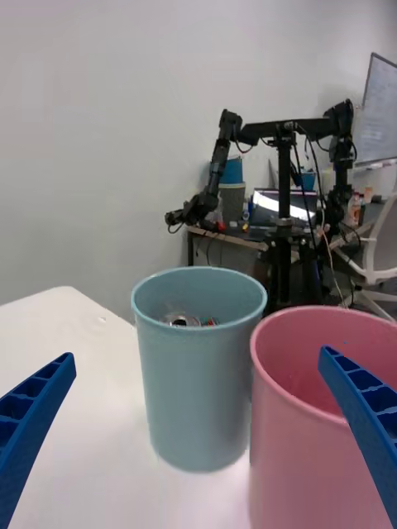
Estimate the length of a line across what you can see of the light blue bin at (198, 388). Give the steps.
Actual span ≈ 26.8 cm
Opposite edges: (176, 467), (203, 266)
Span in pixels = √((203 − 176)² + (467 − 266)²) = 203 px
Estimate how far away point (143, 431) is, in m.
0.47
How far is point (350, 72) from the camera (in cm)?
314.2
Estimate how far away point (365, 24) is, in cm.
312.4
